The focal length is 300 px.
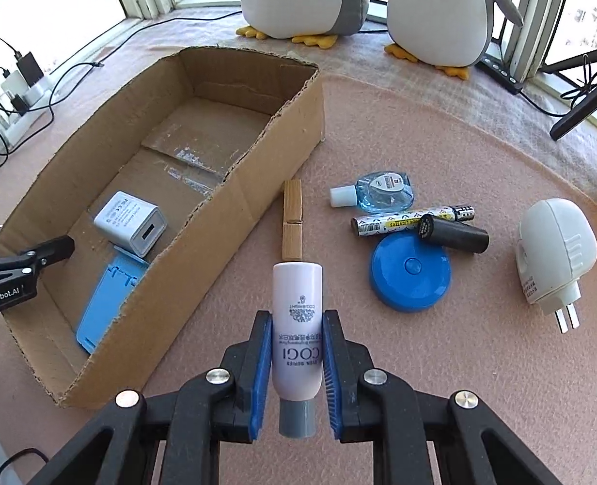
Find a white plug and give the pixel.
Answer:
(554, 255)

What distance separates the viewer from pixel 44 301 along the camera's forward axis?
179 millimetres

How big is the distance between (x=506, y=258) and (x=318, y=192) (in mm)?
144

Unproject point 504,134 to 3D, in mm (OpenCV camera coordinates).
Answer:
(200, -104, 226)

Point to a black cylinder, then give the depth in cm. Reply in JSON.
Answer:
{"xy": [451, 235], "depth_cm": 16.0}

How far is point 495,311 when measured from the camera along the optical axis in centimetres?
15.7

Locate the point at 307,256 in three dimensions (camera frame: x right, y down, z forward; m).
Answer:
(0.006, 0.009, 0.188)

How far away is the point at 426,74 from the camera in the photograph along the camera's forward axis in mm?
274

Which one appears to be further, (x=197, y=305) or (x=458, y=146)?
(x=458, y=146)

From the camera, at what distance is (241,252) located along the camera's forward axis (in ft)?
0.632

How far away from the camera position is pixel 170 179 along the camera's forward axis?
22.4 cm

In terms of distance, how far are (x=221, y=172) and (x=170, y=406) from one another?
0.180 meters

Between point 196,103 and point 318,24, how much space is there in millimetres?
180

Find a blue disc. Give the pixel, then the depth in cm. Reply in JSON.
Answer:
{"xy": [410, 273], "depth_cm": 16.3}

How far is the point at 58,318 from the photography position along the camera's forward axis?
0.172 m

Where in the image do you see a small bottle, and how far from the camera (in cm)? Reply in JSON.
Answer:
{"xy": [379, 191], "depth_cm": 18.6}

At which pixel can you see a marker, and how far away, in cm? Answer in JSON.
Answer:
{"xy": [411, 221], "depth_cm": 17.1}

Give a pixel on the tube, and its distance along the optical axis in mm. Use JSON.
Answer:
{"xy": [297, 321], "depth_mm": 107}

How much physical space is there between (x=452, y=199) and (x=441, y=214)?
0.038m

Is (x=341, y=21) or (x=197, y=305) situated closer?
(x=197, y=305)

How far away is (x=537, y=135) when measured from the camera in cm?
22.3

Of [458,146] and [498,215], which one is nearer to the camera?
[498,215]

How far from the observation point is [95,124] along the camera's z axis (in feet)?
0.658
